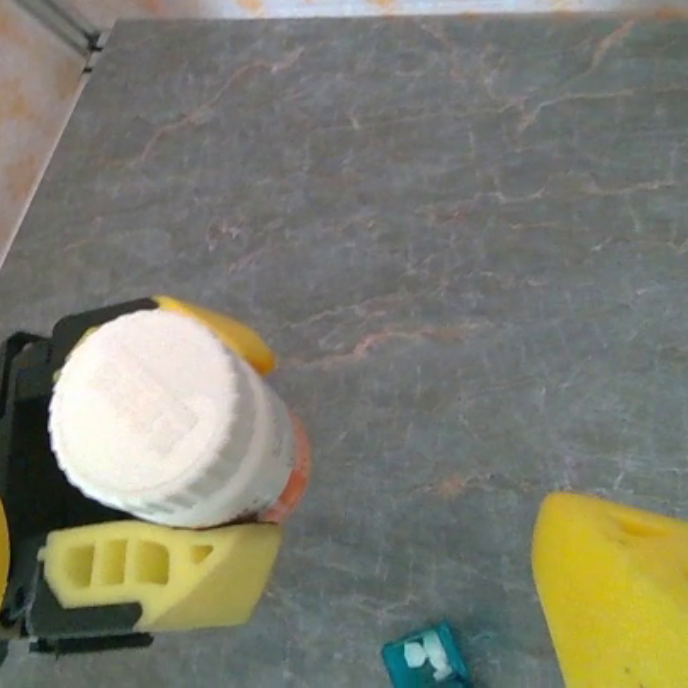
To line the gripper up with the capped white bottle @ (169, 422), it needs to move 2.0 cm to the left.
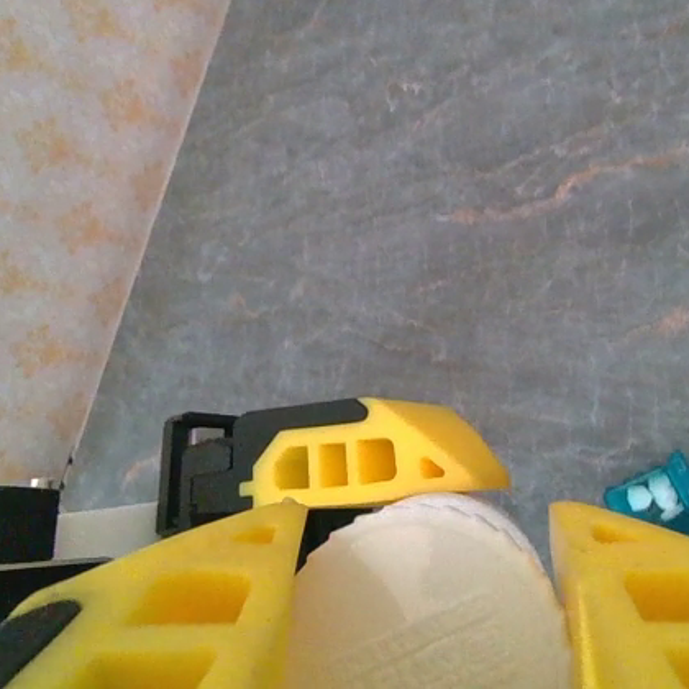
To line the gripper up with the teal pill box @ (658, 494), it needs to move 11.9 cm to the right.
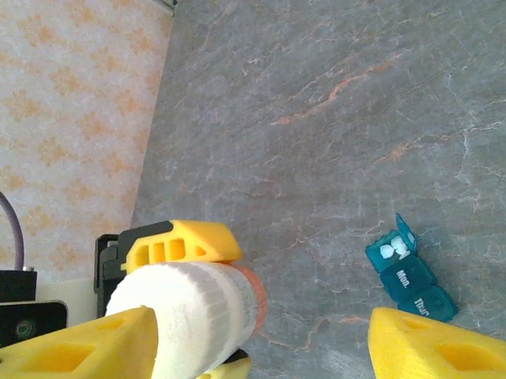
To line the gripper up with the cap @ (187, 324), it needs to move 2.4 cm to the left.
